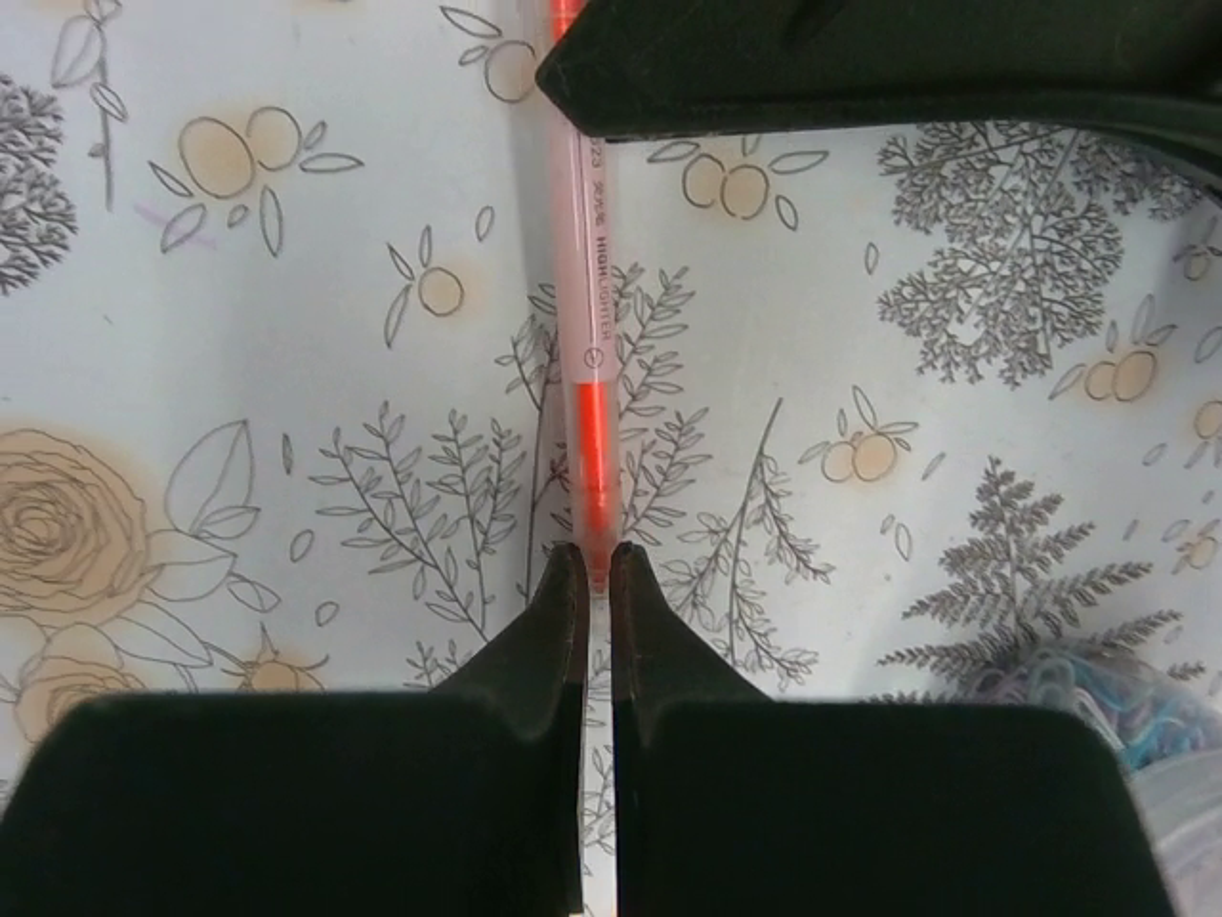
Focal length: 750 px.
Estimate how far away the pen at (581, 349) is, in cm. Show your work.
True size: about 1.0 cm
Opposite edges: (561, 351), (616, 348)
Size in pixels = sqrt((616 - 561)^2 + (351 - 348)^2) = 55 px
Depth = focal length * true size / size in pixels = 750 * 1.0 / 55 = 13.6 cm
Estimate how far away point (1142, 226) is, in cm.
15.0
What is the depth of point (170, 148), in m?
0.123
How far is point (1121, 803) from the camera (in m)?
0.031
